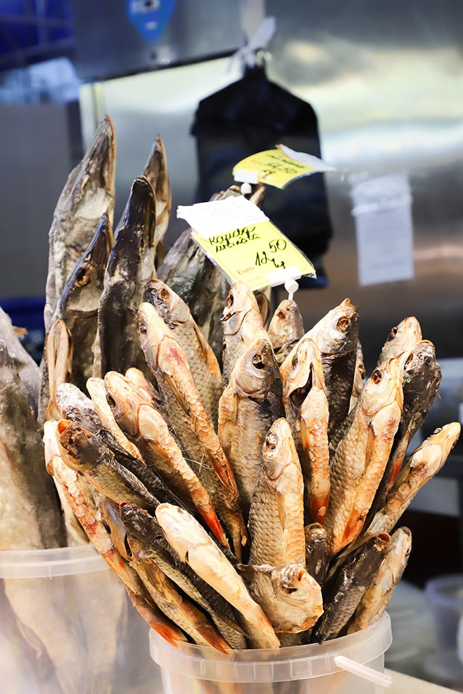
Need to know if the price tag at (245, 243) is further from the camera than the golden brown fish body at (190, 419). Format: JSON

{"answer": true}

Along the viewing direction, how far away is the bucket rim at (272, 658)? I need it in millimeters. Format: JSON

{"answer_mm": 848}

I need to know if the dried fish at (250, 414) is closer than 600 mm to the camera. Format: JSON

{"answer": false}

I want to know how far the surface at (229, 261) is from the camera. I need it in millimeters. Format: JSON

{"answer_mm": 998}

